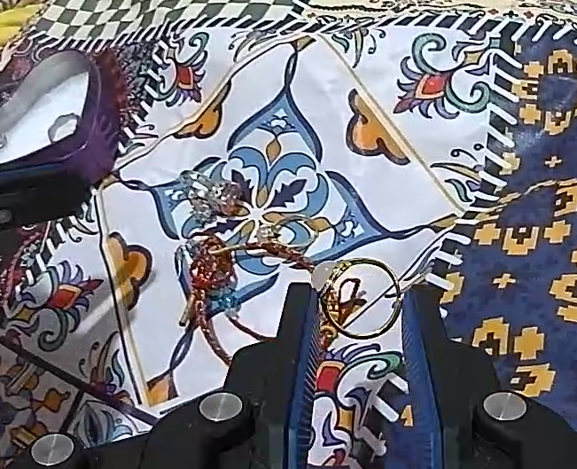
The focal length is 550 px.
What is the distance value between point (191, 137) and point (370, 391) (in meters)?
0.174

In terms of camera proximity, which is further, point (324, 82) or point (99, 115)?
point (99, 115)

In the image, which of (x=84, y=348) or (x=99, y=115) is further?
(x=99, y=115)

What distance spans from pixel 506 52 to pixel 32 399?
26.2 cm

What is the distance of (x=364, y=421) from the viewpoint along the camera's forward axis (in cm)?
15.1

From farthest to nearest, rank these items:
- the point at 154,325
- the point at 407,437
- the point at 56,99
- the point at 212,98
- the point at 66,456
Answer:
the point at 56,99
the point at 212,98
the point at 154,325
the point at 407,437
the point at 66,456

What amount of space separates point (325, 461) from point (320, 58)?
0.593ft

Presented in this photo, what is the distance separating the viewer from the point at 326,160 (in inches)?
9.58

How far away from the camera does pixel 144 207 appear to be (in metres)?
0.265

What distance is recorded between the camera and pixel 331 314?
0.682 feet

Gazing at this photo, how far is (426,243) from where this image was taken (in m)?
0.201

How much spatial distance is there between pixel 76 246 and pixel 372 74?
0.167 metres

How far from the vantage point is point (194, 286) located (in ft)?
0.756

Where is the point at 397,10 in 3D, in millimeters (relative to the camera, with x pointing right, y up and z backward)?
(54, 114, -259)

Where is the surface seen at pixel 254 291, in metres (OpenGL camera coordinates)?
(-0.014, -0.023, -0.223)

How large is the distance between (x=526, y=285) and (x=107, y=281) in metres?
0.179

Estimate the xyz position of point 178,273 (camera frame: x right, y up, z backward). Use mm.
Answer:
(-48, -18, -237)

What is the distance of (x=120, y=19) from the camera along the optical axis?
1.184 feet

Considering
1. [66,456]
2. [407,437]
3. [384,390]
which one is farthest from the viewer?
[384,390]

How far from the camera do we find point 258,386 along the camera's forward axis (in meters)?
0.091

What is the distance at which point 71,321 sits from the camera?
23.6 cm

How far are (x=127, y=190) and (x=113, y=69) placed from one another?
0.115m

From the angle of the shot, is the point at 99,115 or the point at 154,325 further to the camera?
the point at 99,115
